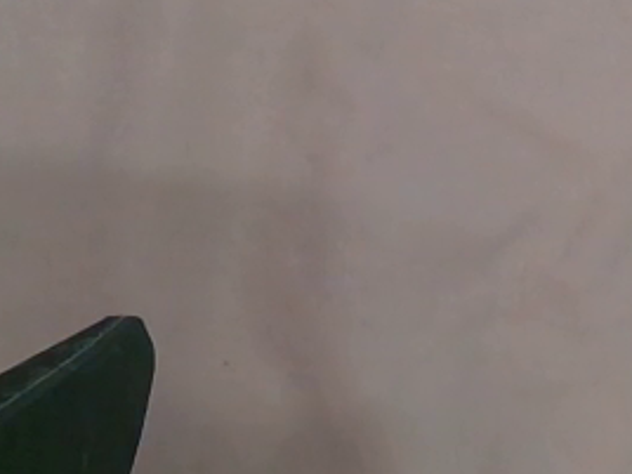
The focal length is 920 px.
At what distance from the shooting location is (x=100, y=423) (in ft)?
0.44

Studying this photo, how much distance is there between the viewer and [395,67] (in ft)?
0.84

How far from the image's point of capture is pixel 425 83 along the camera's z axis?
25.9 cm

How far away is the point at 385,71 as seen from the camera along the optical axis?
255 mm

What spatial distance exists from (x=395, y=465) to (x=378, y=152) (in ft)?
0.27

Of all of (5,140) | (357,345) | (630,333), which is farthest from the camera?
(630,333)

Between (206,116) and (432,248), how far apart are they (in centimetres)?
7.0

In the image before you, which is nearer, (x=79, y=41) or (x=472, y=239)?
(x=79, y=41)

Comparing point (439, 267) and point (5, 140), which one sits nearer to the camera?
point (5, 140)

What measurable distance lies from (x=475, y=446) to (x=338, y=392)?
43 mm

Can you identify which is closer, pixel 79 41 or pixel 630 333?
pixel 79 41

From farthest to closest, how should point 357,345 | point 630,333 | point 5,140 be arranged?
point 630,333 → point 357,345 → point 5,140

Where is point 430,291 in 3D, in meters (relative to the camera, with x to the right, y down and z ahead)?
(0.032, 0.015, 0.252)

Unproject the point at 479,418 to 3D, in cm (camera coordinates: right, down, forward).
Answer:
(4.5, 5.0, 25.2)

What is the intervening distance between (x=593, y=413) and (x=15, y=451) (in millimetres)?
196

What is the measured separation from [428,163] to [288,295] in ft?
0.18

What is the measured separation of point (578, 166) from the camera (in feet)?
0.90

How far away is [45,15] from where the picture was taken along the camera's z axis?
0.23 meters

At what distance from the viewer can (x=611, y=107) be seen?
0.917 feet

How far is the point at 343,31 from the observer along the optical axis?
0.25 metres

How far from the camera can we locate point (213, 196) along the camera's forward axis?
0.24m

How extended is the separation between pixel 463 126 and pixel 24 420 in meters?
0.18

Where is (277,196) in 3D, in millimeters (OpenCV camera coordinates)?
(-9, -11, 241)
